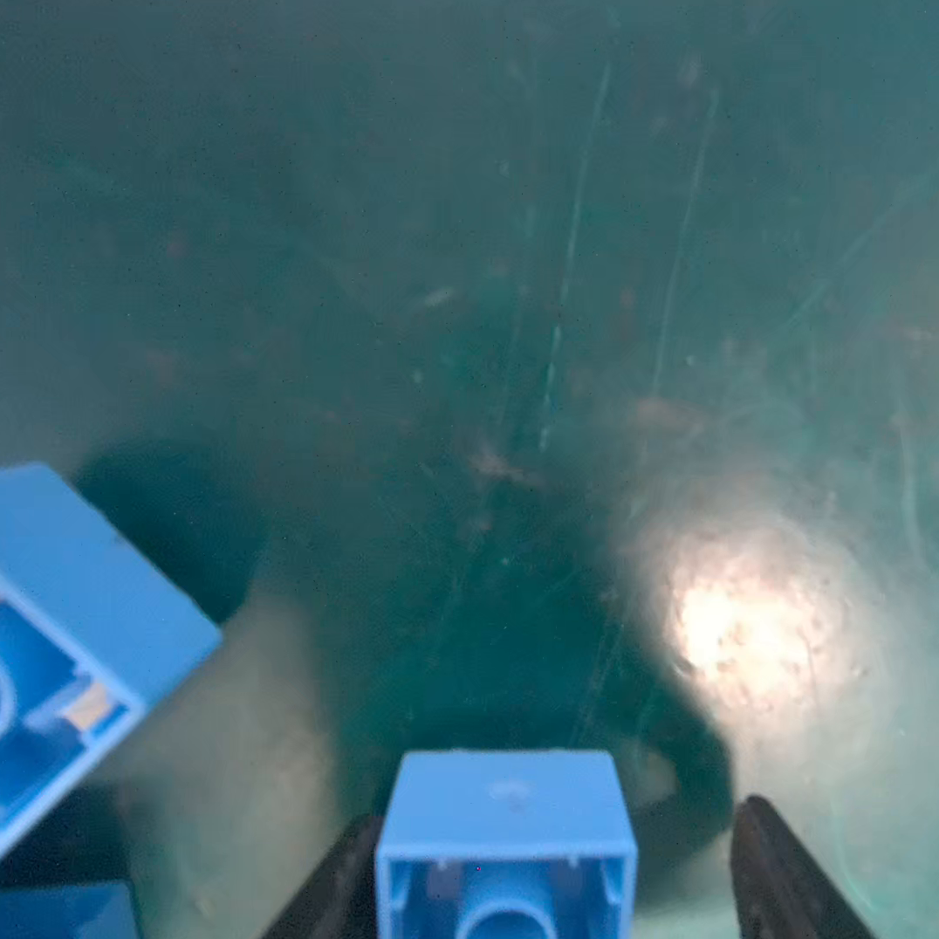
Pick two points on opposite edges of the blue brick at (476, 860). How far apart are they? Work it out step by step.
Real size ≈ 3.2 cm
Edge pixels: (374, 860), (637, 860)
Size in pixels = 637 - 374 = 263 px
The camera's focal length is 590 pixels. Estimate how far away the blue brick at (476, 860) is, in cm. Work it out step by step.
Distance from the camera = focal length · real size / size in pixels = 590 · 3.2 / 263 = 7.2 cm
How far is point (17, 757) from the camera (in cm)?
7.0
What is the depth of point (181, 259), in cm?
7.9
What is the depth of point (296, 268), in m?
0.08
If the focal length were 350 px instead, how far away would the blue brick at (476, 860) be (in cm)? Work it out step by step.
Distance from the camera = focal length · real size / size in pixels = 350 · 3.2 / 263 = 4.3 cm
